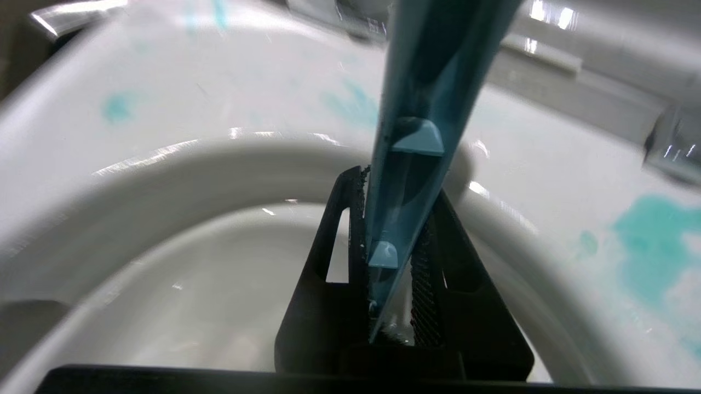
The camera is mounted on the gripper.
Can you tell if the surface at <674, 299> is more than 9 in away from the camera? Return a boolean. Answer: False
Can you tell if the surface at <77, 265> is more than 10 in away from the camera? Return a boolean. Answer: False
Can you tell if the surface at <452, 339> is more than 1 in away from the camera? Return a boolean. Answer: True
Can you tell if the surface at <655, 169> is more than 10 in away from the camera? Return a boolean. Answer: False
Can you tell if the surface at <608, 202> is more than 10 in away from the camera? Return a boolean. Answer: False
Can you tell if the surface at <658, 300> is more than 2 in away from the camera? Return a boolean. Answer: True
